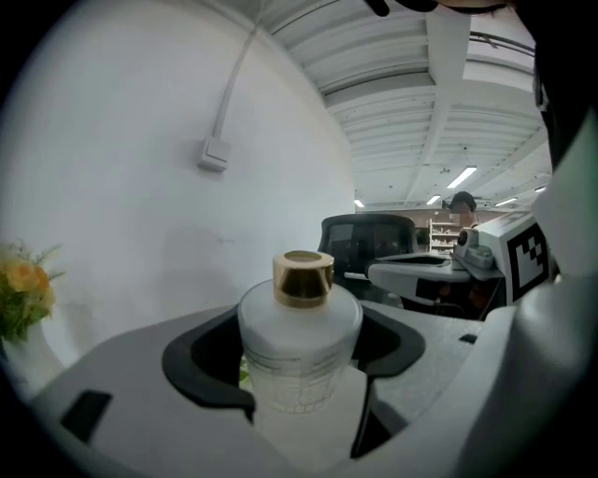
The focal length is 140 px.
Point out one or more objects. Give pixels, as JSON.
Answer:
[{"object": "gold cap", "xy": [305, 276]}, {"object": "small container", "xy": [299, 344]}]

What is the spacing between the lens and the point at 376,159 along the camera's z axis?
7.288 feet

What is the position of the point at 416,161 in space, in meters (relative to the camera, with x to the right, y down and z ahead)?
(2.273, -1.468, 2.032)

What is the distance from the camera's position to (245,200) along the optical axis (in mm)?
472

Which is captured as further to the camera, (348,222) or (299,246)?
(299,246)

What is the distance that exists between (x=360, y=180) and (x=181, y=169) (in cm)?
357.0

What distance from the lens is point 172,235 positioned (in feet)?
0.924

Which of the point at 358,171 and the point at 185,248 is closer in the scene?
the point at 185,248

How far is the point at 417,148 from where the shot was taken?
1695 millimetres

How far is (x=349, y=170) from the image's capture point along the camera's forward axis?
1.753 meters

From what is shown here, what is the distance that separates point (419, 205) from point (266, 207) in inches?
227.59

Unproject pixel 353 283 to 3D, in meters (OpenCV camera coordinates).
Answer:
(0.156, 0.127, 0.369)

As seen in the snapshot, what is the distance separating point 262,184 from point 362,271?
47.7 cm

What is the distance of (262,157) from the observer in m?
0.530

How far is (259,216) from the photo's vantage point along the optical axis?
1.729 ft

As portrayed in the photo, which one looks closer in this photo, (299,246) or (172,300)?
(172,300)

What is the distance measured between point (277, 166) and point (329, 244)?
0.437 m

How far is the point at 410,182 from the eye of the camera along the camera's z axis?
2819 millimetres
